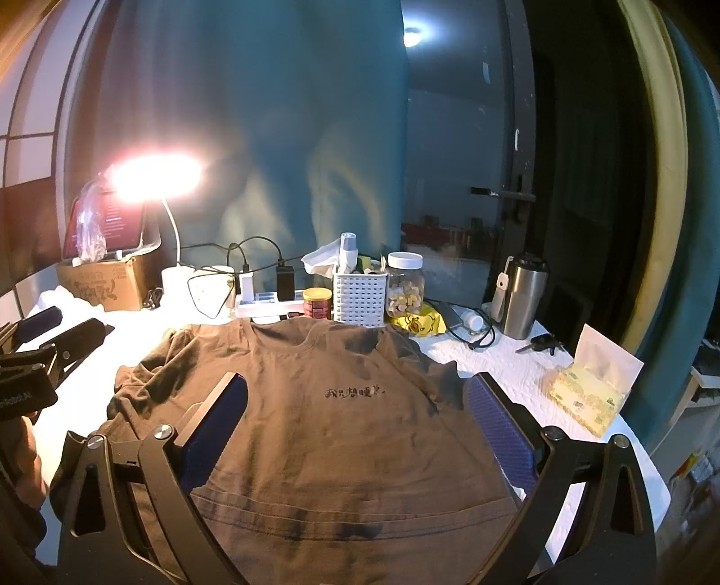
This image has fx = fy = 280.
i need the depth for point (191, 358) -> 375mm
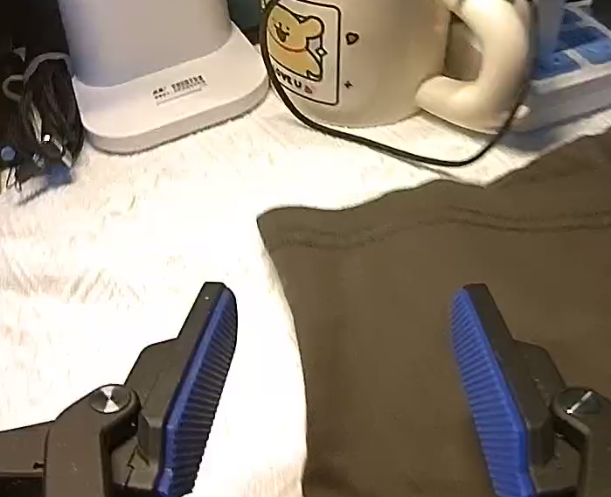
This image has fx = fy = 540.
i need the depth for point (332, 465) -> 150mm
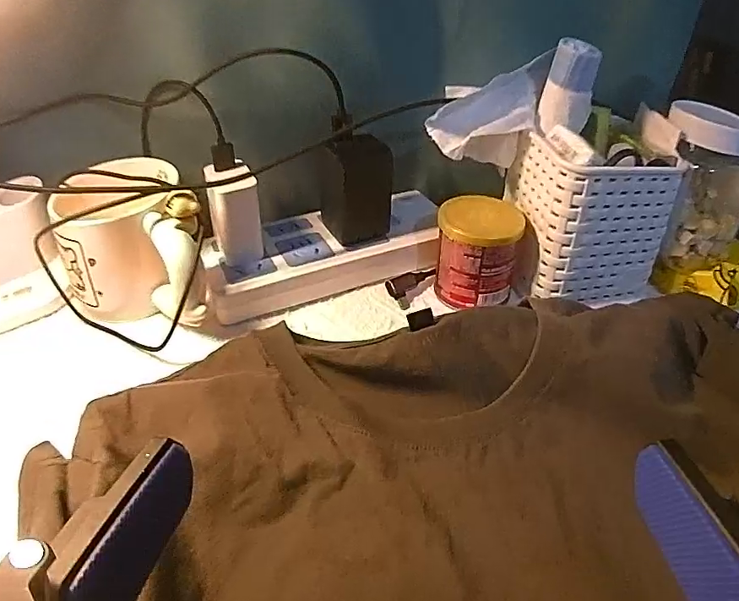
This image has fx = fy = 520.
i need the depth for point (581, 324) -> 283mm
